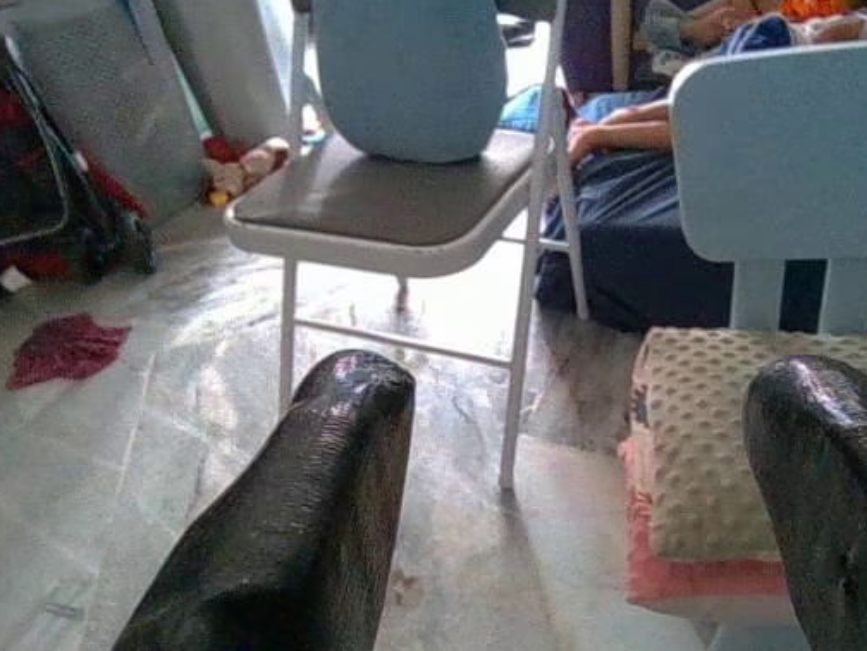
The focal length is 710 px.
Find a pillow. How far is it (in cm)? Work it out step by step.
Position in the image: (408, 54)
Edges: (319, 51), (503, 51)
Apparent size = 503 - 319 = 184 px
Actual size ≈ 25.3 cm
Depth = focal length · actual size / apparent size = 710 · 25.3 / 184 = 97.6 cm
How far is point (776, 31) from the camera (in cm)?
132.1
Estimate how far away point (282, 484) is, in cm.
6.7
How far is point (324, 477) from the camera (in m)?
0.07
